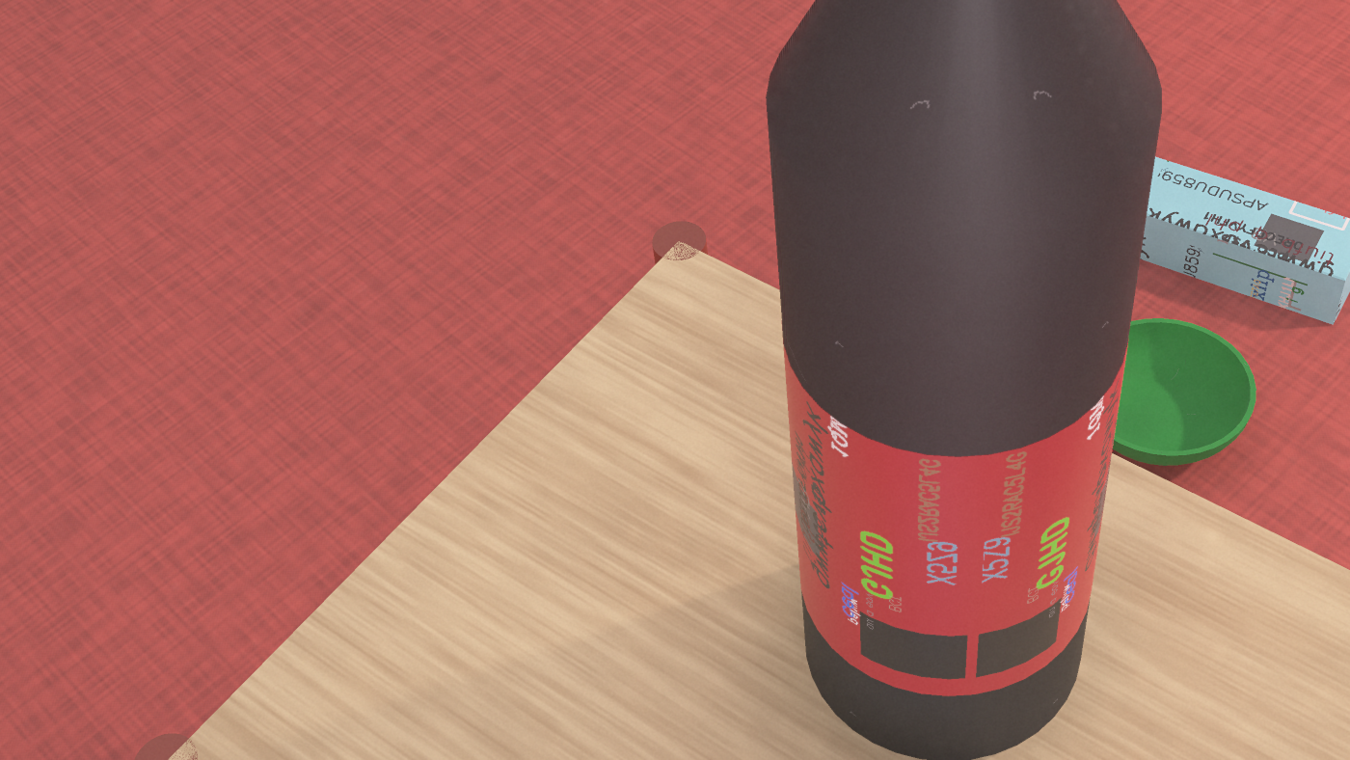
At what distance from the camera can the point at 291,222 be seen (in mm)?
1181

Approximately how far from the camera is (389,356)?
110.0cm

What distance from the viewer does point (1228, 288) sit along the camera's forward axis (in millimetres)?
1072

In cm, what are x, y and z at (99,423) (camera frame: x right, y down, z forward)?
(-33.8, 2.6, 108.8)

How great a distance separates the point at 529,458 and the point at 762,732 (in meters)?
0.14

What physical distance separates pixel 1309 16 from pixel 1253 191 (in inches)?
8.38

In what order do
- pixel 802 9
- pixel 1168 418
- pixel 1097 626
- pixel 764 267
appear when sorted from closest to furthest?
pixel 1097 626 < pixel 1168 418 < pixel 764 267 < pixel 802 9

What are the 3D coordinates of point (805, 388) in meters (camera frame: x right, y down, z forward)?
(0.033, 0.002, 0.464)

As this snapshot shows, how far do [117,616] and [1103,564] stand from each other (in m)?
0.59

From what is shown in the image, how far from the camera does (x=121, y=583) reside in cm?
101.3

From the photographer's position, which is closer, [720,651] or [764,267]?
[720,651]

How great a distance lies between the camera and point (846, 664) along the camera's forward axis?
549mm

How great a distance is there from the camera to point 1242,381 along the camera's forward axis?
99.9 cm

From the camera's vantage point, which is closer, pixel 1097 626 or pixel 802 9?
pixel 1097 626

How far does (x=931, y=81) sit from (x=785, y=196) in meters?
0.05

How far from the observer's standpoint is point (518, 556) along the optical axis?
0.63m

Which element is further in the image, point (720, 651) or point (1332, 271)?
point (1332, 271)

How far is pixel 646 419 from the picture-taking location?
26.10 inches

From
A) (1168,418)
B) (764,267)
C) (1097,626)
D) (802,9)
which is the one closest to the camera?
(1097,626)

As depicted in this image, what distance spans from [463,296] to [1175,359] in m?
0.42

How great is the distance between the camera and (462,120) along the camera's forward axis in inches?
48.33

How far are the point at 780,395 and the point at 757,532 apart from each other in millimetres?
60

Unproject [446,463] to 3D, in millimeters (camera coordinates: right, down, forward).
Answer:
(-129, 47, 1045)
